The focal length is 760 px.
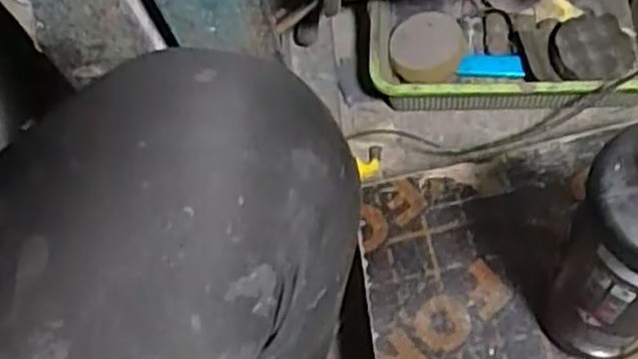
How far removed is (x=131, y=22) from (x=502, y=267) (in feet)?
1.182

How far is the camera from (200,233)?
278 mm

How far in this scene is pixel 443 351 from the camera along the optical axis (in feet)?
1.831

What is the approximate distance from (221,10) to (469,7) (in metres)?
0.591

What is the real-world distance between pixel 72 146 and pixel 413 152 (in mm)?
568

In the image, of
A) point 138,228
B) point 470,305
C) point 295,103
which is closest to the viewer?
point 138,228

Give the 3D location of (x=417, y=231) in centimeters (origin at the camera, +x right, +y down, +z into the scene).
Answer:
(7.9, 4.1, 59.8)

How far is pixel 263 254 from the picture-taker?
29.1cm

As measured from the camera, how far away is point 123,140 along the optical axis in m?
0.277

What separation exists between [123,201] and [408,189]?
14.16 inches

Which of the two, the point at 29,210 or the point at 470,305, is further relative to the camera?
the point at 470,305

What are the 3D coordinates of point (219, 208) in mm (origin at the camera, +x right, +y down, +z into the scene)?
(-34, 10, 276)

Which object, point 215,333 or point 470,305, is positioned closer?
point 215,333

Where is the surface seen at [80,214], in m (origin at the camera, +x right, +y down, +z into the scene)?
(-0.083, 0.012, 0.281)

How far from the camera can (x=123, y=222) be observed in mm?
278

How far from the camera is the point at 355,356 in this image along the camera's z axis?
2.510 ft

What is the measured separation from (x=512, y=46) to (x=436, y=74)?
9.3 centimetres

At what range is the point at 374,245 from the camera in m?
0.602

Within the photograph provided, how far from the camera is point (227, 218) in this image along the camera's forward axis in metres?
0.277

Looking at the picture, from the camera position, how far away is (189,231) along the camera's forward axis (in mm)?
277

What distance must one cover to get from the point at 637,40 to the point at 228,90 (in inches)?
25.68

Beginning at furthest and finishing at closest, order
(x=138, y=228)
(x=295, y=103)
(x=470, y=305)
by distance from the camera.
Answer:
1. (x=470, y=305)
2. (x=295, y=103)
3. (x=138, y=228)
